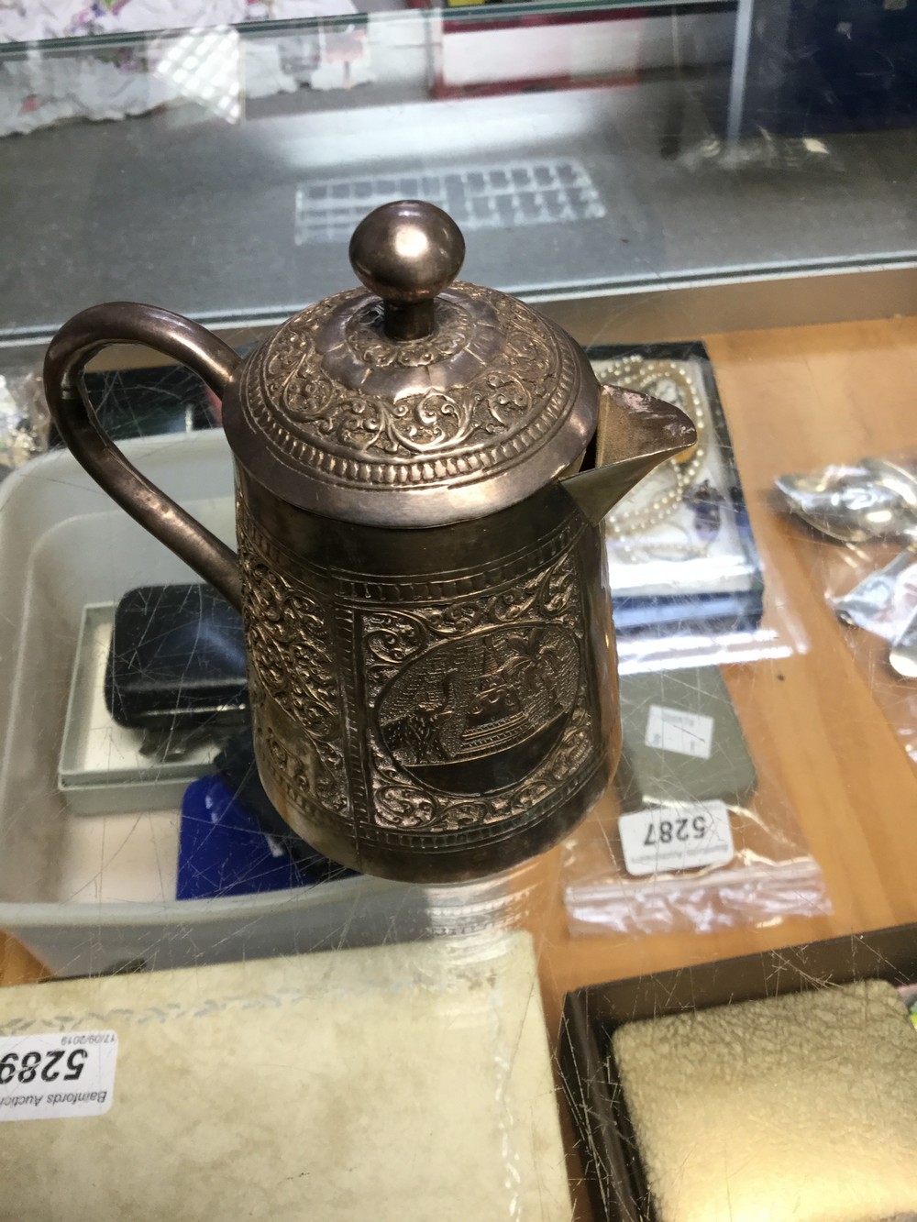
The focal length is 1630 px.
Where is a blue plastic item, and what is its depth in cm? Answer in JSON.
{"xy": [226, 848], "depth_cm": 47.0}
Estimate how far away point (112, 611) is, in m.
0.532
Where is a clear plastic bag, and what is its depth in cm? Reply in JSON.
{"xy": [688, 814], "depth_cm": 48.0}
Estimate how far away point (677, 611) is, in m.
0.533
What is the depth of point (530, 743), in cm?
39.4
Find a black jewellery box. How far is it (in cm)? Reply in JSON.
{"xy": [681, 509], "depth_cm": 55.9}
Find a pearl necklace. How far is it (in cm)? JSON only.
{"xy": [675, 468], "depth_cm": 56.6}
